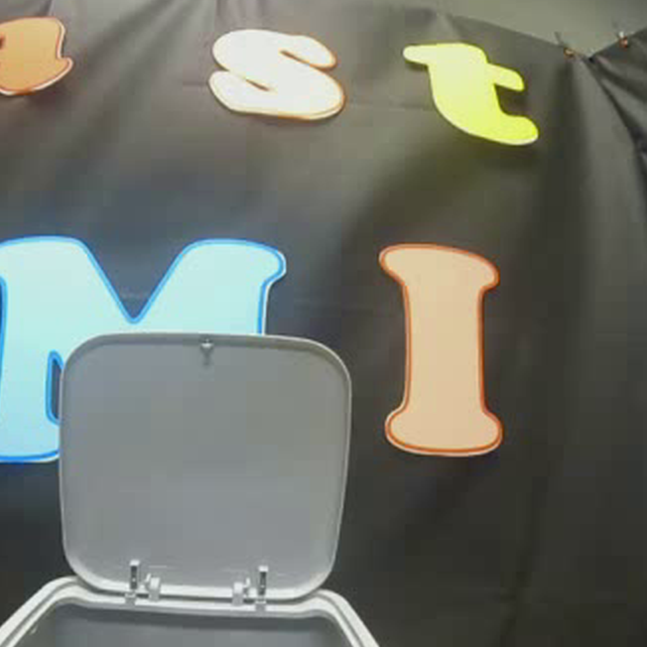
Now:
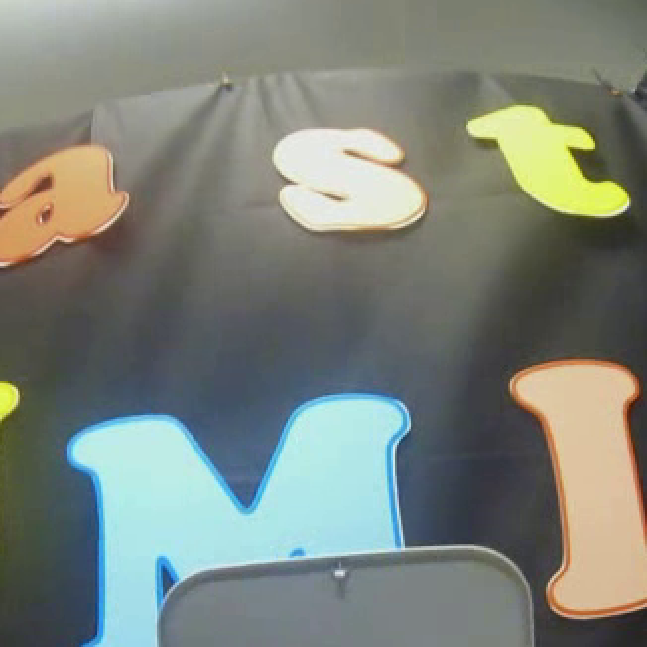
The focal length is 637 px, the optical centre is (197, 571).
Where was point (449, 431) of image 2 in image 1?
[319, 282]
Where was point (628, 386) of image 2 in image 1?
[488, 275]
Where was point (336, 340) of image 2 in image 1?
[234, 199]
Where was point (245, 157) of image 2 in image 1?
[188, 44]
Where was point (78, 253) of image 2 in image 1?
[15, 104]
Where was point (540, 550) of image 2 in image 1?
[384, 390]
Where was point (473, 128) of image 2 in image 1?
[409, 52]
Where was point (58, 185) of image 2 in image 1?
[7, 47]
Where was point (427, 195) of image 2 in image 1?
[346, 97]
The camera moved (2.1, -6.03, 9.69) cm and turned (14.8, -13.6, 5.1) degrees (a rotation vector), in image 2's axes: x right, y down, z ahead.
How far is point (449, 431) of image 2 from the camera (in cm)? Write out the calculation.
In image 1: (319, 282)
Lens distortion: too large to triangulate
Estimated depth ≈ 58.9 cm
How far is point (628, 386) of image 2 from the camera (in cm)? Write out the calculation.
In image 1: (488, 275)
Lens distortion: too large to triangulate
Estimated depth ≈ 55.5 cm
